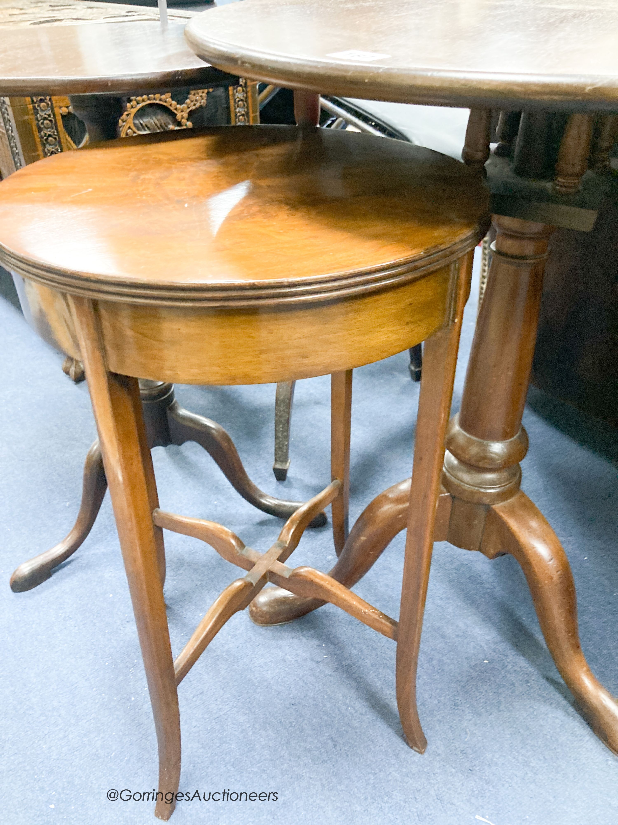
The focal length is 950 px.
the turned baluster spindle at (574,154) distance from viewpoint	1117 millimetres
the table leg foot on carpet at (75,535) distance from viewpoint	1598 millimetres
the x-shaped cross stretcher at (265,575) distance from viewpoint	1311 millimetres
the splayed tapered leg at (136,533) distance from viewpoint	1068 millimetres
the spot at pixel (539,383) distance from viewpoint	2090 millimetres
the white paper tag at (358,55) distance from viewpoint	906 millimetres
